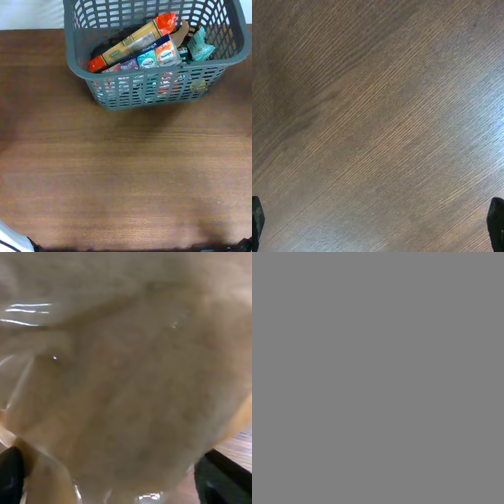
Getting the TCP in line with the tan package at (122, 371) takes 0.4 centimetres to the right and 3.6 centimetres up.
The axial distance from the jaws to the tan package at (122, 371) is 1.0 centimetres.
